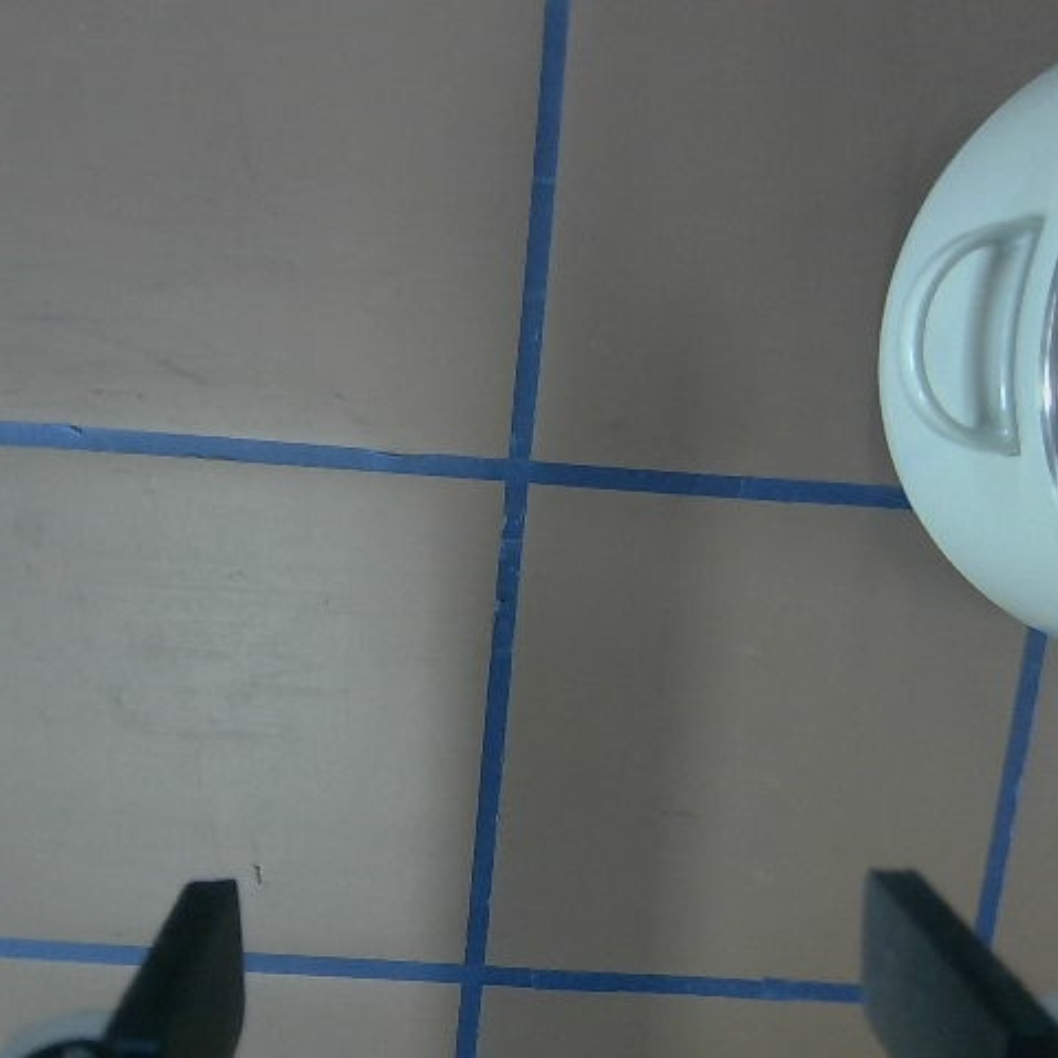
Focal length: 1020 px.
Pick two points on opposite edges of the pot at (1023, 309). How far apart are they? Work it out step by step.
True size ≈ 19.3 cm
Edges: (1021, 91), (1021, 618)
Size in pixels = 618 − 91 = 527 px
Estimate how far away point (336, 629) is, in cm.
44.8
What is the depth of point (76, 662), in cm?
44.8
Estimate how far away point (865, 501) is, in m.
0.44
